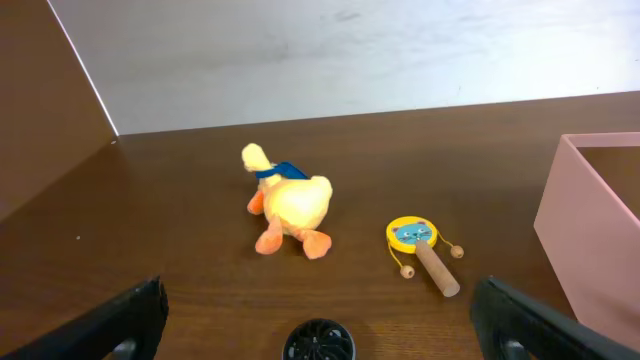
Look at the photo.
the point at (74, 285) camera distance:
34.7 centimeters
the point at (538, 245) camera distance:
30.6 centimeters
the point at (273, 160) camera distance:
51.7 centimeters
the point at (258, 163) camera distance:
37.2 centimeters
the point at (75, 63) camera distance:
62.0 centimeters
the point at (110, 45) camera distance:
60.7 centimeters
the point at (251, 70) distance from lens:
60.0 centimeters
